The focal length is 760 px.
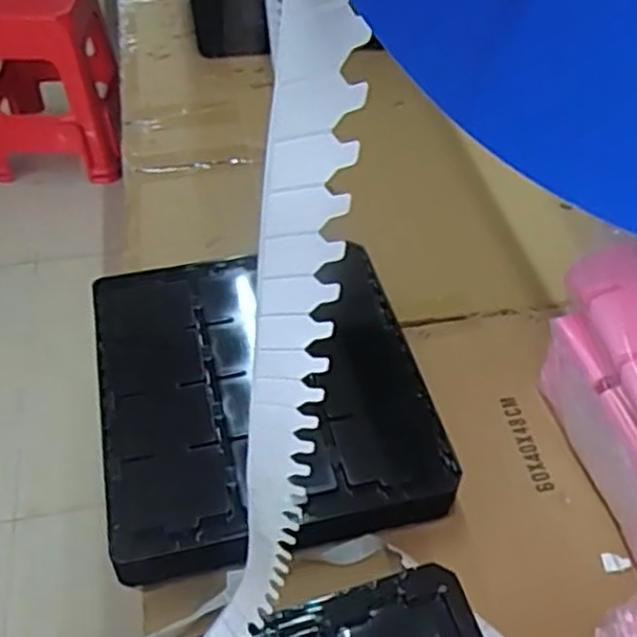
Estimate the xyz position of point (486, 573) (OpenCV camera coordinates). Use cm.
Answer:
(17.1, 25.9, 77.2)

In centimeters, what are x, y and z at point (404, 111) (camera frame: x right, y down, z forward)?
(10.4, -24.9, 90.5)

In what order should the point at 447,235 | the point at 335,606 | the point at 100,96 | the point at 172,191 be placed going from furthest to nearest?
the point at 100,96, the point at 172,191, the point at 447,235, the point at 335,606

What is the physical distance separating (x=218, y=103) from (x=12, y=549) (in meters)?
0.986

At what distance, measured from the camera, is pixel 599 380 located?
0.759m

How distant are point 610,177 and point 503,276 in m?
0.921

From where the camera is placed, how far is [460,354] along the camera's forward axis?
37.17 inches

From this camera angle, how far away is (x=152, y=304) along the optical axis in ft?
2.981

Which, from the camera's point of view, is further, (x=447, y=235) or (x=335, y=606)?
(x=447, y=235)

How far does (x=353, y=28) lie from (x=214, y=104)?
1160 millimetres

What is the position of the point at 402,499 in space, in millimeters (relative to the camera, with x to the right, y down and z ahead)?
(82, 175, 739)

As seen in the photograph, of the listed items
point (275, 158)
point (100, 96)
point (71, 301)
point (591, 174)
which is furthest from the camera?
point (100, 96)

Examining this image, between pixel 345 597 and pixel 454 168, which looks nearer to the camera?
pixel 345 597

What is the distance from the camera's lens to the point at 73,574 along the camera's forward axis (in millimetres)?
1557

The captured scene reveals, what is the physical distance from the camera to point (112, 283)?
0.933 metres

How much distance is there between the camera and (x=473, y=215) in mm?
1029

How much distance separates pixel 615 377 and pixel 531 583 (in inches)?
8.73

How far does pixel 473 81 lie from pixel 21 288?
6.866 feet

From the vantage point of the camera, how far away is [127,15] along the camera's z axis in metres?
1.522

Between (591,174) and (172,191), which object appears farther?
(172,191)

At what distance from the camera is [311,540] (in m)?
0.756

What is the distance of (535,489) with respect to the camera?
2.695 ft

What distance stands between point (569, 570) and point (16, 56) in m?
1.957
